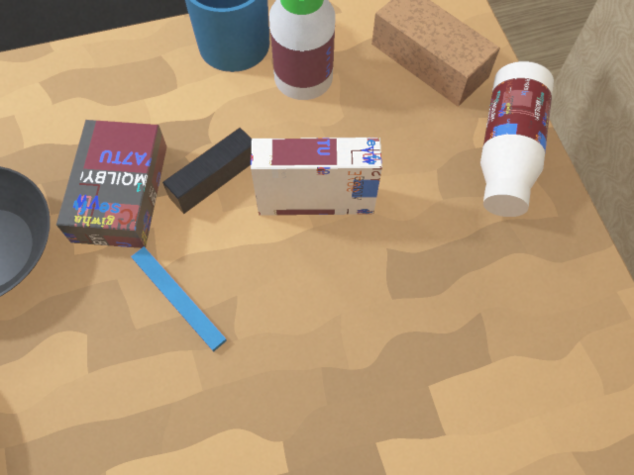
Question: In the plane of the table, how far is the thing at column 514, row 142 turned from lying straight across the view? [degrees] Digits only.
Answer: 76

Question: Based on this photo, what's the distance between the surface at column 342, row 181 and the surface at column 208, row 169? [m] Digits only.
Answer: 0.097

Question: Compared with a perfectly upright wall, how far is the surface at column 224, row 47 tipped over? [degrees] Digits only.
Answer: 2

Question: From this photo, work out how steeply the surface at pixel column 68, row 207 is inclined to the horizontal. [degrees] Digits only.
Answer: 0

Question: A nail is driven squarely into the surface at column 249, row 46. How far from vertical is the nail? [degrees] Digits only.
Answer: 88

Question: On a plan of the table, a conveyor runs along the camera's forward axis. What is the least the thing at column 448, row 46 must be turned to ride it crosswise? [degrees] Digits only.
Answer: 44

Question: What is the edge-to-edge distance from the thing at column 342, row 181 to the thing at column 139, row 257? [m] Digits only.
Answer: 0.075

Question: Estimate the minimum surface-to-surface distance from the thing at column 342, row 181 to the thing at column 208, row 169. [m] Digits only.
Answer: 0.019

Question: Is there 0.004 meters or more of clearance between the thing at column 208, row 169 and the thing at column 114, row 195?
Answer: yes

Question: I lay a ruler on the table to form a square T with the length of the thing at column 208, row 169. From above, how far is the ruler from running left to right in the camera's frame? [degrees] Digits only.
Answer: 47

